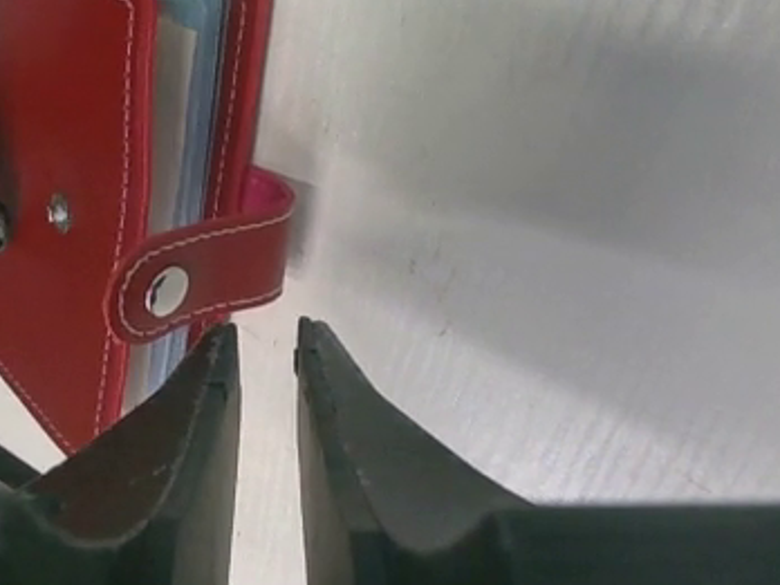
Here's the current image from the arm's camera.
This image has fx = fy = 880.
required lateral move for the card holder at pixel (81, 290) = left
end effector to the card holder axial = 0.9 in
